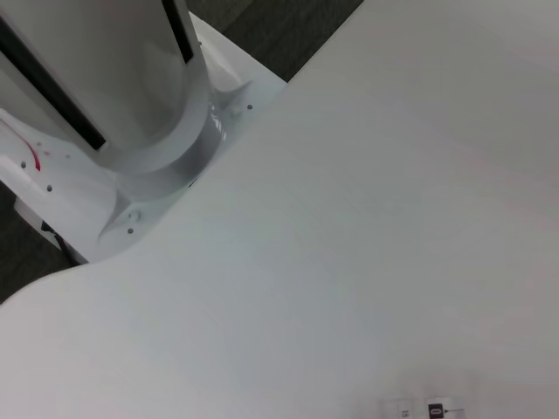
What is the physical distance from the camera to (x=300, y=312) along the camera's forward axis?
0.700 ft

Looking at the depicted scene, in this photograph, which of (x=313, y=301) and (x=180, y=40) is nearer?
(x=313, y=301)

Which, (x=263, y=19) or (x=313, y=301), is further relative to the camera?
(x=263, y=19)

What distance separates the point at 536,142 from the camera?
0.754 ft

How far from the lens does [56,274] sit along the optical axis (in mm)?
222

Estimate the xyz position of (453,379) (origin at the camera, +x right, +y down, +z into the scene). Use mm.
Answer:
(64, 65, 204)

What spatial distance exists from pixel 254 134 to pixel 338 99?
0.135 ft

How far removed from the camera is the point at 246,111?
84.7cm

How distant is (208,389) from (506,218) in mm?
139

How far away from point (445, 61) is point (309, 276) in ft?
0.382

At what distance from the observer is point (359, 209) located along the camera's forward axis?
22.4cm

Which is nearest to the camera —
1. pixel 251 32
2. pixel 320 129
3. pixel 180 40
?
pixel 320 129

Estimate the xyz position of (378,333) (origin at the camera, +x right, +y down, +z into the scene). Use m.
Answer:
(0.037, 0.049, 0.210)

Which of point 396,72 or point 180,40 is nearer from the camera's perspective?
point 396,72

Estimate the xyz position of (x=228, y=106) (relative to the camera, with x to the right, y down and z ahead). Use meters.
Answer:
(-0.092, -0.169, 0.851)

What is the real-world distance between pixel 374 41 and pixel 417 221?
8.7 cm

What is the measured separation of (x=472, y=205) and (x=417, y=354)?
0.218ft

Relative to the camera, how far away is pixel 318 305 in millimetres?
214

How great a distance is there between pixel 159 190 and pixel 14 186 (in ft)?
0.745

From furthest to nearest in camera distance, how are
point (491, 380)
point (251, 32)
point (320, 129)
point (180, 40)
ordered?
point (251, 32) > point (180, 40) > point (320, 129) > point (491, 380)

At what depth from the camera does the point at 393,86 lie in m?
0.239

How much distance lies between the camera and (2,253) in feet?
3.466

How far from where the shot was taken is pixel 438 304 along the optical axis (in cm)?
21.2
